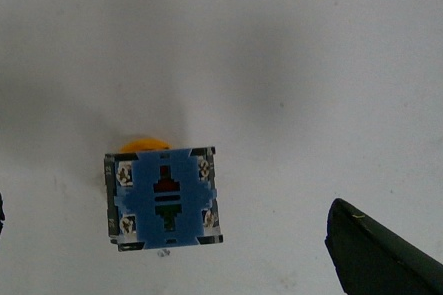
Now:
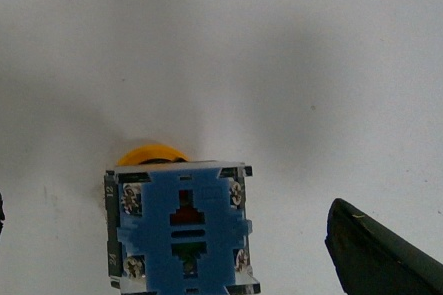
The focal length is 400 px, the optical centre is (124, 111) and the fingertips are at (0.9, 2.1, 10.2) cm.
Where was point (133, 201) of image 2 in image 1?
[126, 175]
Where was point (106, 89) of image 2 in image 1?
[105, 93]
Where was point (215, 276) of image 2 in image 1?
[189, 230]
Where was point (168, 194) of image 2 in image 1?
[151, 169]
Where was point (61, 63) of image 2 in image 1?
[66, 72]
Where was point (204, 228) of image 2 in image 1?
[179, 194]
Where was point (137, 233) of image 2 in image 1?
[129, 198]
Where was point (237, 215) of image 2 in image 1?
[204, 184]
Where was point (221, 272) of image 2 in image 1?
[193, 227]
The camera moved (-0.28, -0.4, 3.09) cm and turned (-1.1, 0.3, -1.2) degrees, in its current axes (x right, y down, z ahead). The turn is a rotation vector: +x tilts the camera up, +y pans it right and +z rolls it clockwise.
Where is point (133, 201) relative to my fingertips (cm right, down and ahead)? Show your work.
Same point in image 1: (126, 175)
Lens distortion: small
Without the rotation = (126, 175) rotated by (1.1, -0.3, 1.2) degrees = (123, 167)
Shift in y = 167 - 201 = -34 px
Pixels from centre = 167 - 111 = 56 px
Depth = (focal length × move down - pixels from centre × move ahead) / shift = (400 × (-0.4) - 56 × 3.09) / (-34) = (-160 - 173.04) / (-34) = -333.04 / (-34) = 9.8 cm
Right of the camera = (x - centre x) × depth / focal length = (133 - 124) × 9.8 / 400 = 0.2 cm
Down from the camera = (y - centre y) × depth / focal length = (201 - 111) × 9.8 / 400 = 2.2 cm
From the fingertips = (right, down, depth) - fingertips = (0.2, 2.2, 9.8) - (0.9, 2.1, 10.2) = (-0.7, 0.1, -0.4) cm
If I closed now, would that point be between the fingertips? yes
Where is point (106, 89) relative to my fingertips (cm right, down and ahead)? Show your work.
Same point in image 1: (105, 93)
Lens distortion: small
Without the rotation = (105, 93) rotated by (1.1, -0.3, 1.2) degrees = (103, 85)
Shift in y = 85 - 89 = -4 px, too small to triangulate
Estimated depth ≈ 17.1 cm
Right of the camera = (x - centre x) × depth / focal length = (106 - 124) × 17.1 / 400 = -0.8 cm
Down from the camera = (y - centre y) × depth / focal length = (89 - 111) × 17.1 / 400 = -0.9 cm
From the fingertips = (right, down, depth) - fingertips = (-0.8, -0.9, 17.1) - (0.9, 2.1, 10.2) = (-1.7, -3.0, 6.9) cm
If I closed now, would that point be between the fingertips? no
